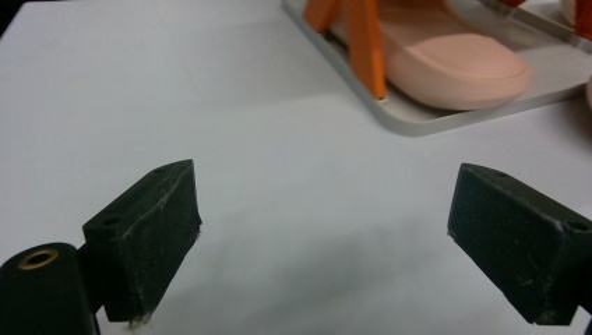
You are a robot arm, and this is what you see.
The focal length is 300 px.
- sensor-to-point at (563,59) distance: 26.8 centimetres
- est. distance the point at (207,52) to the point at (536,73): 28.0 centimetres
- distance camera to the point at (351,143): 19.4 centimetres
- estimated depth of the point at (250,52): 27.0 centimetres
